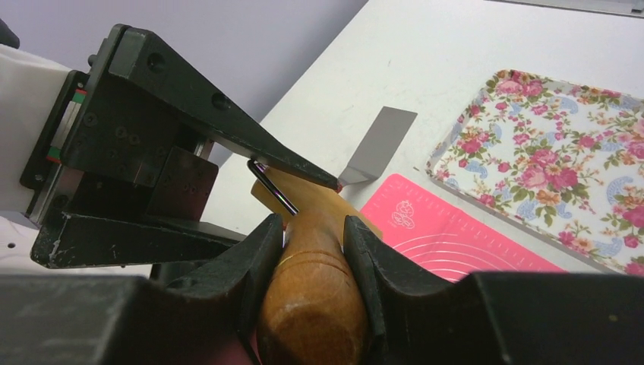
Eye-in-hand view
what is distance of the surface at (260, 206) to the camera
(in centimetres)
63.9 cm
I'm wondering how far the surface at (170, 87) is from the surface at (260, 206). (in centimetres)
51.2 cm
Tell me the distance from the viewpoint to the surface at (589, 67). (in centimetres)
45.8 cm
What's the extra depth of the surface at (604, 19) beyond the surface at (28, 280)? (in centimetres)
45.1 cm
Which one is closer to the lens, the surface at (193, 24) or the surface at (623, 33), in this image?
The surface at (623, 33)
how far is it the surface at (193, 24) to the surface at (28, 280)
(in centimetres)
70.3 cm
How distant is the surface at (589, 67) from the surface at (623, 33)? (in centimetres)
6.6 cm
